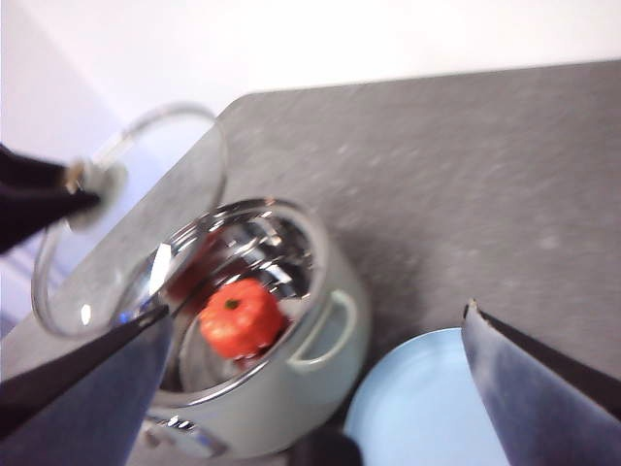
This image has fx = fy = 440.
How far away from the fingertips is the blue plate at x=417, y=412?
30.9 cm.
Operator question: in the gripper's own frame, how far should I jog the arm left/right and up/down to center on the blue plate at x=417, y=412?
9.0 cm to the right; 22.2 cm down.
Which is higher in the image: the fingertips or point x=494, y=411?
The fingertips.
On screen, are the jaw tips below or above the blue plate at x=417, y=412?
Above.
